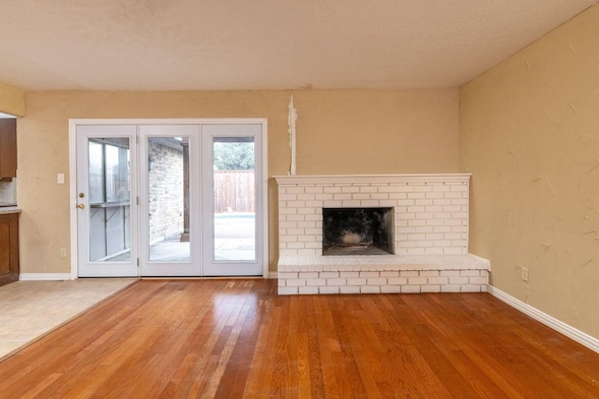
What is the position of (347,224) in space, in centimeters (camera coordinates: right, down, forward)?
(65, 35, 429)

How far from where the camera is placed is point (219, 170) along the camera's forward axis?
3.93 meters

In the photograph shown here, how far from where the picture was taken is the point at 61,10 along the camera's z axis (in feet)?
6.97

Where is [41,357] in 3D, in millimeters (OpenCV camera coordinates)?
(-1742, 1069, 2131)

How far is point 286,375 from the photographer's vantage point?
6.26ft

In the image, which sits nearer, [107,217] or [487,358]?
[487,358]

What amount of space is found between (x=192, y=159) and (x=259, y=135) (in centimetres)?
89

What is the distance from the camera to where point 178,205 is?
3960 millimetres

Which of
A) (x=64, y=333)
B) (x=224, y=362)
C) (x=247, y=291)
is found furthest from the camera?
(x=247, y=291)

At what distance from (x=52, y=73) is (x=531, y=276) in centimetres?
507

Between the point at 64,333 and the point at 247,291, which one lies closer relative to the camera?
the point at 64,333

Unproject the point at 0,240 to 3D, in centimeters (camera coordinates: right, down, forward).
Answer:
(-351, 48, 369)

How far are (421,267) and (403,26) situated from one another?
2.35m

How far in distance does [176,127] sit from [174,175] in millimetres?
596

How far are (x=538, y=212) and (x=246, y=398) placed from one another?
268 cm

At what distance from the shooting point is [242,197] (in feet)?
12.9

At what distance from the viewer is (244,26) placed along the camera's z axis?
2.35 m

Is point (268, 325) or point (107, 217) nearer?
point (268, 325)

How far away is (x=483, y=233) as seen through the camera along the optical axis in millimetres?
3455

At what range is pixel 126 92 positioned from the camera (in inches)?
153

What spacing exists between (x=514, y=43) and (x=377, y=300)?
2.64m

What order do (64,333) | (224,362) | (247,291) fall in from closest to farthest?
(224,362), (64,333), (247,291)

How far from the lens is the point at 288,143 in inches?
154
